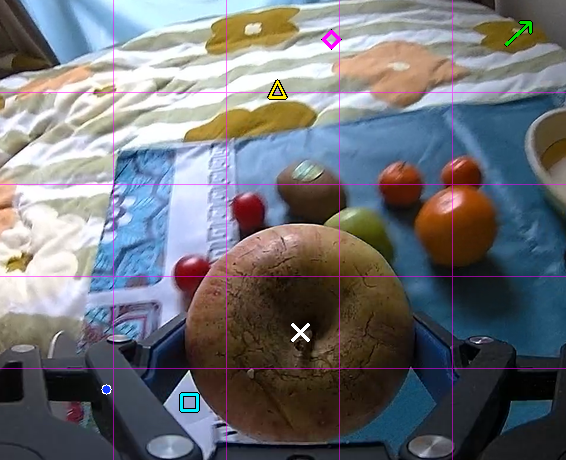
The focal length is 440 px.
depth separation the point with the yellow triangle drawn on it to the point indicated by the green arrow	30cm
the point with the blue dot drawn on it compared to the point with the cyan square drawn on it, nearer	the point with the blue dot drawn on it
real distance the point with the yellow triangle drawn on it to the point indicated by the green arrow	98cm
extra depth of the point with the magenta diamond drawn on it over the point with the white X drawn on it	95cm
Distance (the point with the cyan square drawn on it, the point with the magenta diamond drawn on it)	102cm
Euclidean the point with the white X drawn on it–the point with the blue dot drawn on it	6cm
